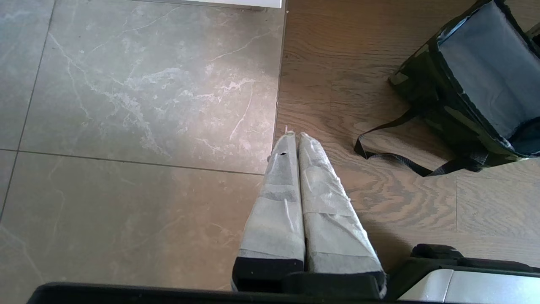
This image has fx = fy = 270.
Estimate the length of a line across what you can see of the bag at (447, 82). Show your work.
Real size ≈ 29.8 cm
Opposite edges: (447, 23), (447, 172)
Size in pixels = 172 - 23 = 149 px
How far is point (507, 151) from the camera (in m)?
0.480
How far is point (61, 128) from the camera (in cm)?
61.8
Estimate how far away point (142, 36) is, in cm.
65.9
